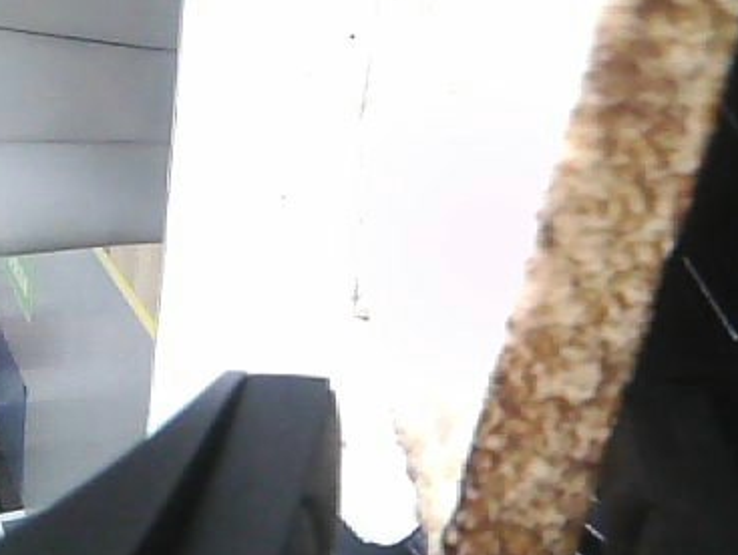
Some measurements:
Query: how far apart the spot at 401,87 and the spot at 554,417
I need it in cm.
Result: Looks like 7.3 centimeters.
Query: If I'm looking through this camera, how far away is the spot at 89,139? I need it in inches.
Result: 49.1 inches from the camera.
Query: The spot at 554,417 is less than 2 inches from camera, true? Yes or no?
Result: No
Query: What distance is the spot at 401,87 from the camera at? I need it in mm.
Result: 155 millimeters or so.
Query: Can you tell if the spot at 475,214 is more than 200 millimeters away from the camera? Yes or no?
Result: No
